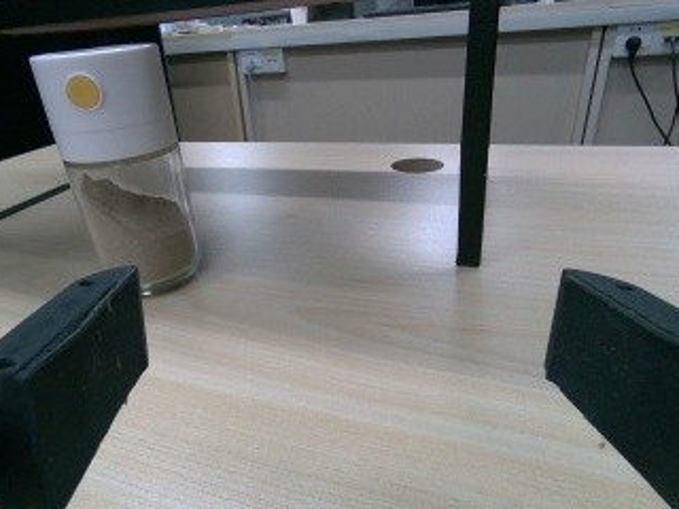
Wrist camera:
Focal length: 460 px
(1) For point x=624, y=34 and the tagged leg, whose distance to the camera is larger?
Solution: not in view
